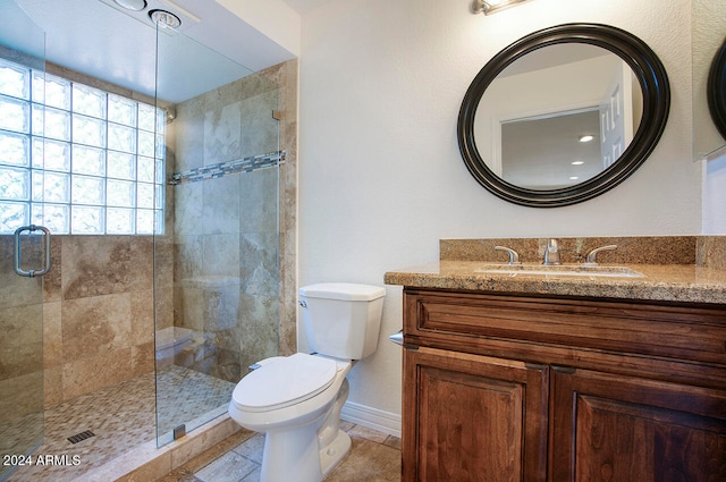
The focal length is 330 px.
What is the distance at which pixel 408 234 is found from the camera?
1.73 metres

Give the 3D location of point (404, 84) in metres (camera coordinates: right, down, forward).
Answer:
(0.22, -0.84, 1.74)

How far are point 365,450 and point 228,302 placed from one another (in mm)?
1273

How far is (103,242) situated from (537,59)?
9.65 ft

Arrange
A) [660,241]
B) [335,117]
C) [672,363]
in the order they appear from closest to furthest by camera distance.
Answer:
1. [672,363]
2. [660,241]
3. [335,117]

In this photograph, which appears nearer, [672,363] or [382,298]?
[672,363]

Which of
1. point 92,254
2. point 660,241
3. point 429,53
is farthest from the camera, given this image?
point 92,254

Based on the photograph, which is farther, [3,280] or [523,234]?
[3,280]

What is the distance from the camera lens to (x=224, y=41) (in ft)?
6.39

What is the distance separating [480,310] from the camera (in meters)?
0.95

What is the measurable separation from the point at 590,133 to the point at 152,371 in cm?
324

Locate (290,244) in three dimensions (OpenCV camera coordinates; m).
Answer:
(-0.47, 0.02, 2.12)

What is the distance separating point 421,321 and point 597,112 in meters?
1.14

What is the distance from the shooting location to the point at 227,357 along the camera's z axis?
2.19 meters

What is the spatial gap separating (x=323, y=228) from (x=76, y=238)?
1.76 meters

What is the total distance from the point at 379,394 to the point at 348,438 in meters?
0.27

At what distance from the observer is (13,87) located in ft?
5.64

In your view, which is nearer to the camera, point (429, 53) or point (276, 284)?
point (429, 53)

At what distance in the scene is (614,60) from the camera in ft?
4.27

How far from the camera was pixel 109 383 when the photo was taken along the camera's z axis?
7.70ft

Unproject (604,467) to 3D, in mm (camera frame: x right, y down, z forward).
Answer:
(598, 563, 807)

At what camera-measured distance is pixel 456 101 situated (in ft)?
5.27

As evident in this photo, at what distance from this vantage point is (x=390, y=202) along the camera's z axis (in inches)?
70.1
